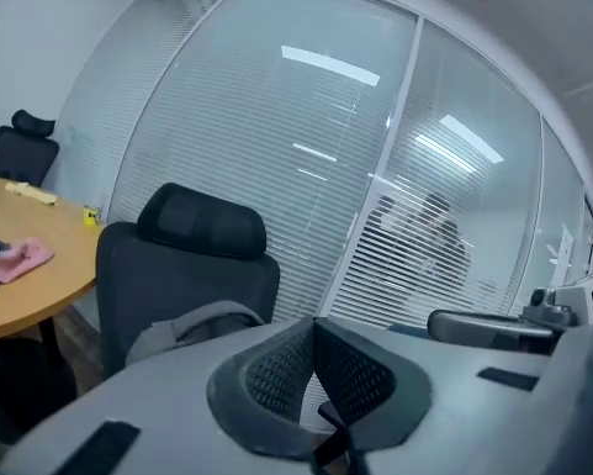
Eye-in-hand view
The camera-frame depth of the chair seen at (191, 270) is 48 cm.
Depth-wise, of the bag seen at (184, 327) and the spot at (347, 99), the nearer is the bag seen at (184, 327).
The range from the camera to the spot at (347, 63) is 59 cm.
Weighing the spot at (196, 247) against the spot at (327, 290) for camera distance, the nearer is the spot at (196, 247).
